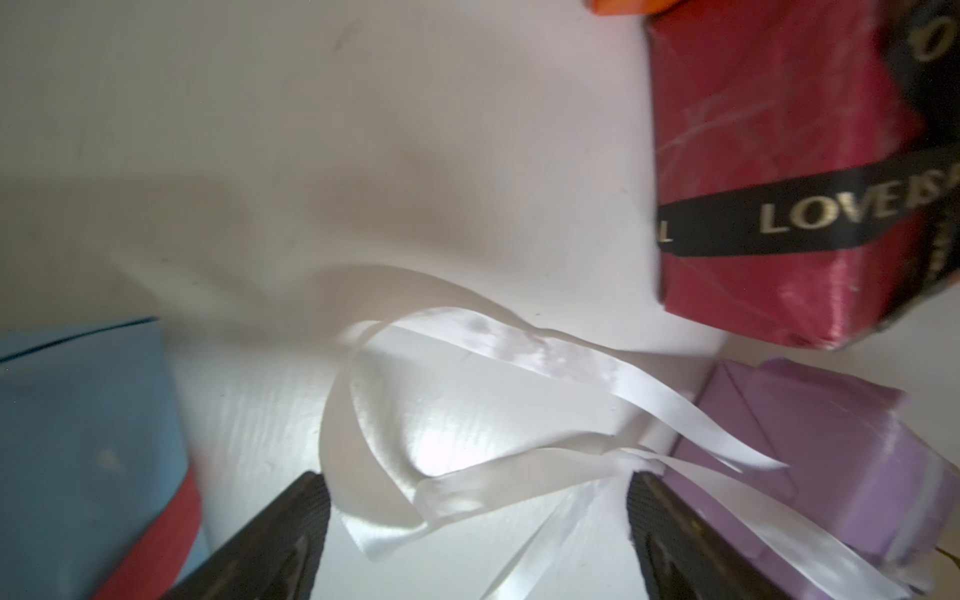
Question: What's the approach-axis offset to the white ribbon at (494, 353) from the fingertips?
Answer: ~0.068 m

